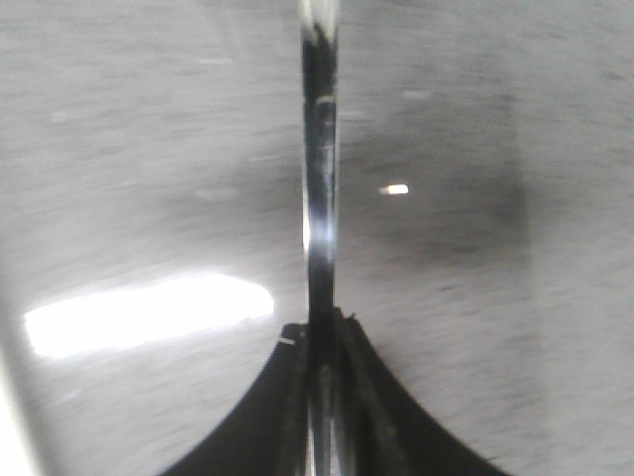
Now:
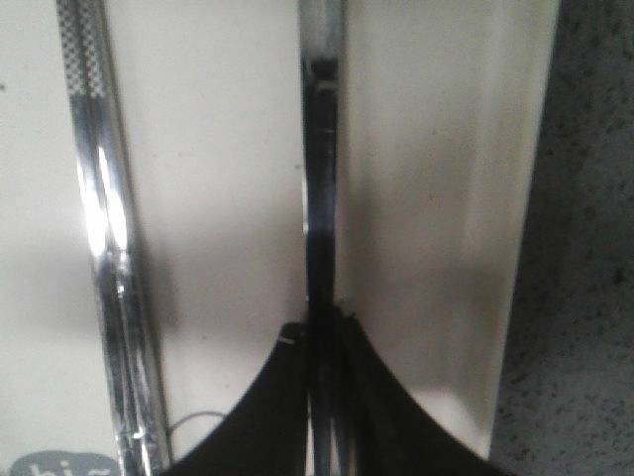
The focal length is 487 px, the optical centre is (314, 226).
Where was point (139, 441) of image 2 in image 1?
out of view
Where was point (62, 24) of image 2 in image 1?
out of view
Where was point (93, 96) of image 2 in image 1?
out of view
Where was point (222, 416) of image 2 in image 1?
out of view
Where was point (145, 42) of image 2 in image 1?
out of view
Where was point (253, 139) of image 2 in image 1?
out of view
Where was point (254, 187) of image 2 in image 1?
out of view
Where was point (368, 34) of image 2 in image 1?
out of view
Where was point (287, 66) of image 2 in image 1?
out of view
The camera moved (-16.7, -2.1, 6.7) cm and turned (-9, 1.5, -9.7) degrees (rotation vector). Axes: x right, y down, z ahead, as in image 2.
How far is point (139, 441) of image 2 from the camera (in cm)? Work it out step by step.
Match in image 1: out of view, so can't triangulate
Estimated depth: about 13.3 cm
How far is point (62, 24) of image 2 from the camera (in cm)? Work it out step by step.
Match in image 1: out of view, so can't triangulate
Estimated depth: about 10.2 cm
